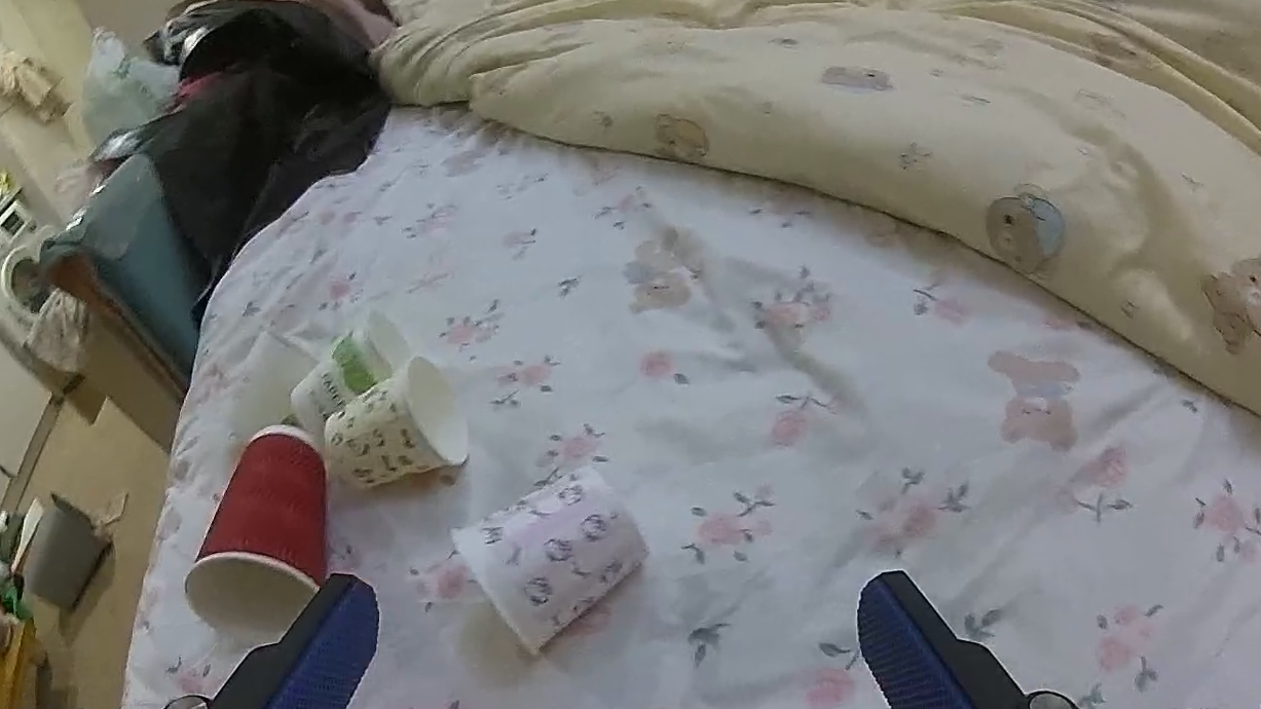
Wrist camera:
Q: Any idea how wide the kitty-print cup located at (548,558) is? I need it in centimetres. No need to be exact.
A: 7 centimetres.
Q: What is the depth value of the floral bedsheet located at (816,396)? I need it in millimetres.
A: 343 millimetres.
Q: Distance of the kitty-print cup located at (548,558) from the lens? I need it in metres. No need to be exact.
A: 0.26 metres.
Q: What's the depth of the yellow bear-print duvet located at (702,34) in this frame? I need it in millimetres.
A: 518 millimetres.
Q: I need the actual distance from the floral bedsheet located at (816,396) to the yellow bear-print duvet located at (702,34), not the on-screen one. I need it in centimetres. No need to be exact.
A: 39 centimetres.
